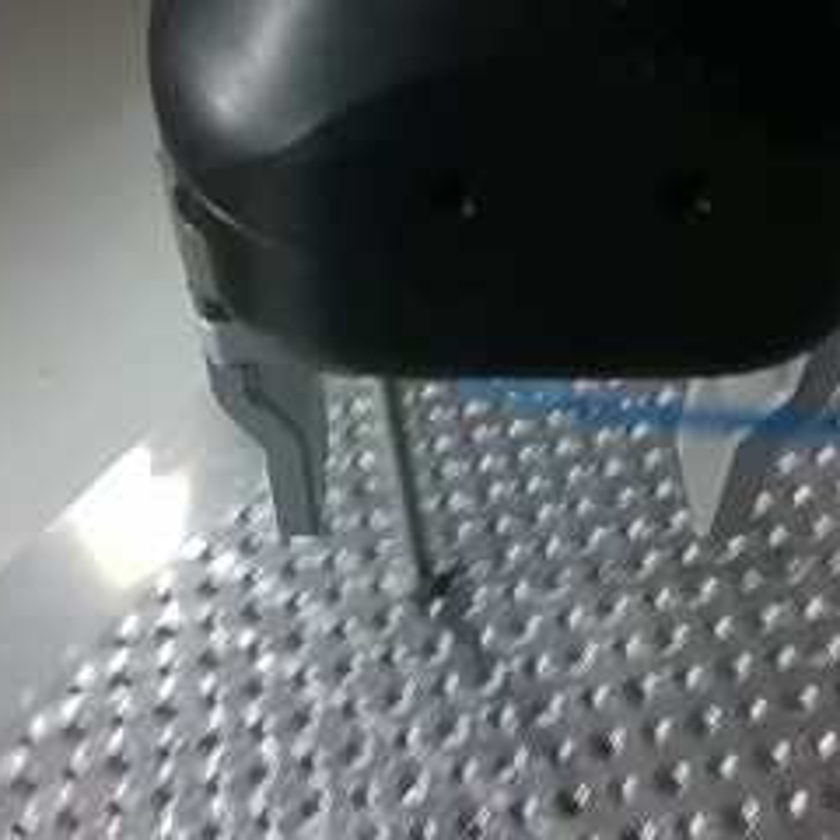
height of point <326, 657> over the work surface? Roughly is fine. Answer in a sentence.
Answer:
Relative to the work surface, the height of point <326, 657> is 0.00 metres.
